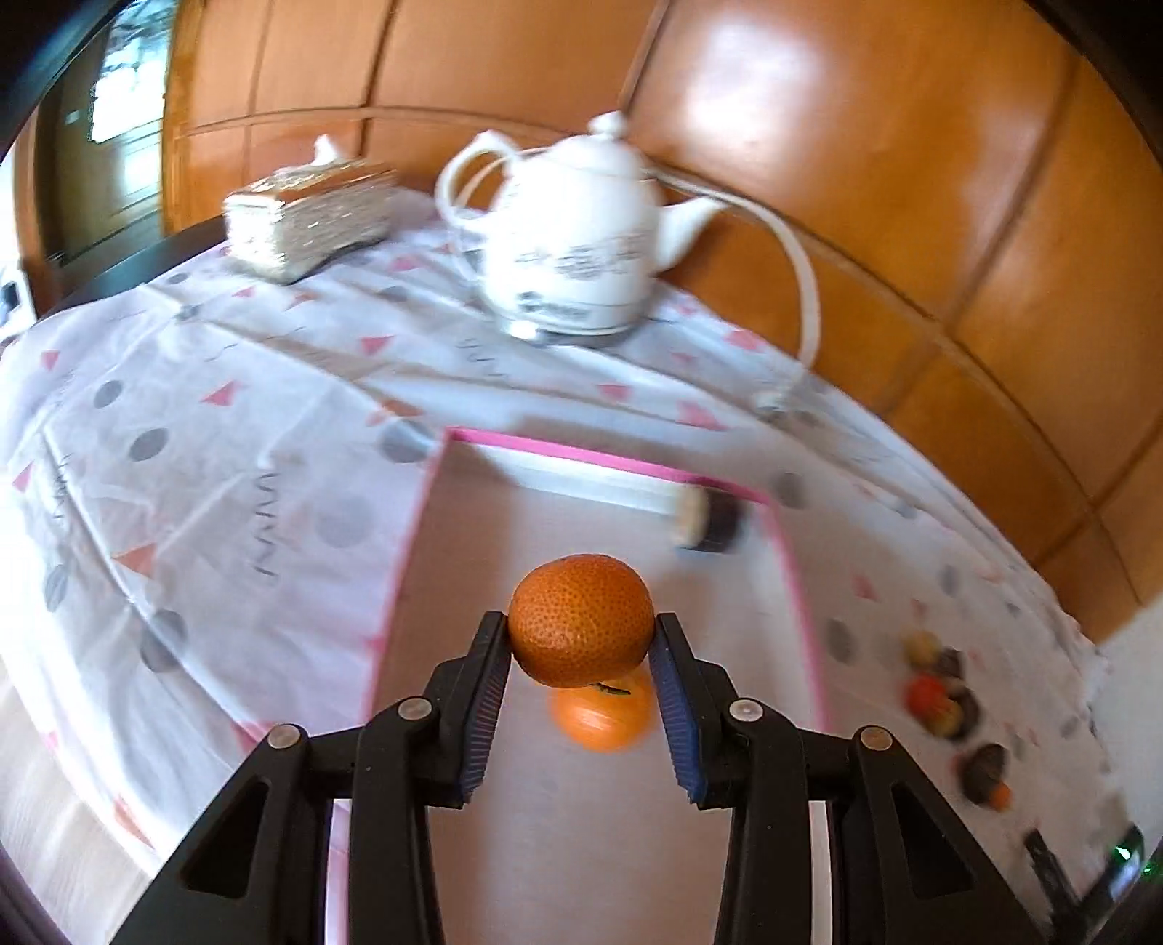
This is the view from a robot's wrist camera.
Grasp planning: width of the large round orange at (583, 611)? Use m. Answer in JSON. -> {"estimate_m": 0.037}
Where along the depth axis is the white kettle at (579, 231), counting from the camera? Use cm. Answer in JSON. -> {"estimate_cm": 27.8}
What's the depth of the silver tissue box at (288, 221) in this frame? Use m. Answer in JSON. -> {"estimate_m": 0.279}
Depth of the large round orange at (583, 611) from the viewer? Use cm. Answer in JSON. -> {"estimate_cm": 10.3}
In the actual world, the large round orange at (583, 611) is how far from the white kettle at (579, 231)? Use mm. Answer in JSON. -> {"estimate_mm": 282}
